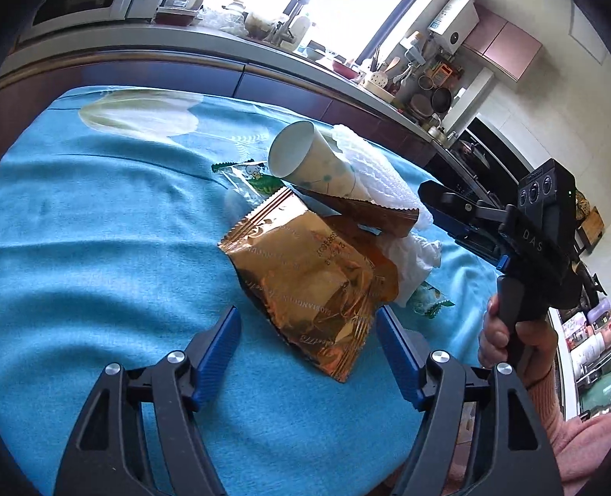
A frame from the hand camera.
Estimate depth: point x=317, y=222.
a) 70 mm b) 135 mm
b
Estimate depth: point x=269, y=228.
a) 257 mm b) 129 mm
b
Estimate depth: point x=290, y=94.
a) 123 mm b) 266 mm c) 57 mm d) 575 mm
d
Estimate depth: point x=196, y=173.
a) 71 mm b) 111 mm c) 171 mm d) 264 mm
c
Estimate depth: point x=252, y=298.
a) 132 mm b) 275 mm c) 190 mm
a
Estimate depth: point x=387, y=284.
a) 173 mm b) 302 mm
a
